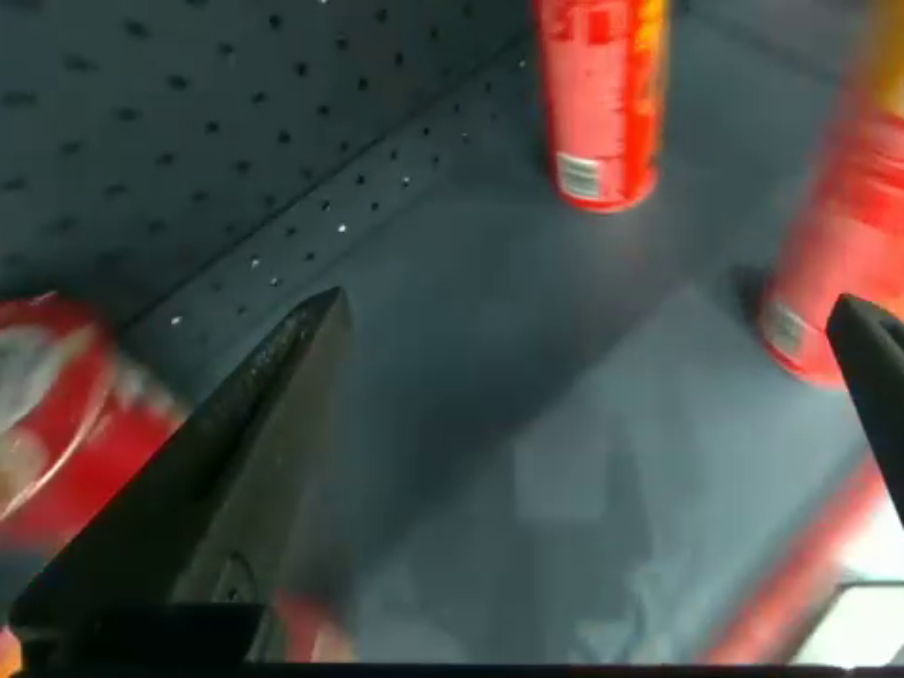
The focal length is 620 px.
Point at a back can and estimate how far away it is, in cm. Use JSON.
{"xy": [601, 95], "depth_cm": 28.4}
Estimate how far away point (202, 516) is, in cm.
7.4
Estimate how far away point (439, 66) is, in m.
0.338
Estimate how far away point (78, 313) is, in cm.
24.1
